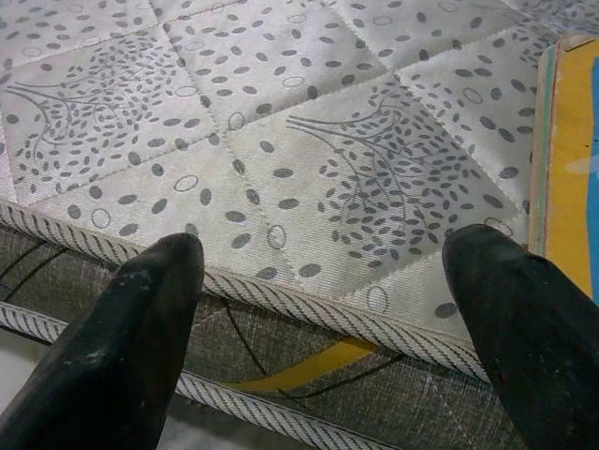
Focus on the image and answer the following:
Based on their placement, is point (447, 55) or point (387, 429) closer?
point (387, 429)

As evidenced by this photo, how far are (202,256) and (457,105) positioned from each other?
0.153 m

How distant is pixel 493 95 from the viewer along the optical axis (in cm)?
19.5

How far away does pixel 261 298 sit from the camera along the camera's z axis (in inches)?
5.89

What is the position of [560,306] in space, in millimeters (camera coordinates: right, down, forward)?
(42, 13, 62)

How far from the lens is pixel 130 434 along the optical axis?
0.063 meters

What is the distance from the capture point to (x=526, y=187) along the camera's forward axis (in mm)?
167

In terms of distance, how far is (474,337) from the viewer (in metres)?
0.086

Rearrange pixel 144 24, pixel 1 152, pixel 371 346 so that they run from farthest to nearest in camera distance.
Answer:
pixel 144 24 → pixel 1 152 → pixel 371 346

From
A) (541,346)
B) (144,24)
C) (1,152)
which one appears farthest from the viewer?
(144,24)

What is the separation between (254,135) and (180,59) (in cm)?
7.8

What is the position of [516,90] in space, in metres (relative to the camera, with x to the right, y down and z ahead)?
(0.110, -0.069, 0.196)

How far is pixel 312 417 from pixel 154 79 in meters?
0.196

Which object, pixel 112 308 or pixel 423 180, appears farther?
pixel 423 180

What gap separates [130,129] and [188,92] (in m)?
0.037

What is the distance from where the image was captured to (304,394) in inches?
6.39

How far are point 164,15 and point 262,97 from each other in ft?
0.343

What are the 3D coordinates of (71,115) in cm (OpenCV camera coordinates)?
(-12.5, -5.9, 20.5)

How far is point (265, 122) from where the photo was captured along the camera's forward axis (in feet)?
0.636

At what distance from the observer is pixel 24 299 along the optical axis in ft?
0.665

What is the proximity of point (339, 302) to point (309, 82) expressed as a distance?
0.122 m

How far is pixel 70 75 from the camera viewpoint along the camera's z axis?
0.726 feet

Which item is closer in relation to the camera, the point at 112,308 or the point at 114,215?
the point at 112,308
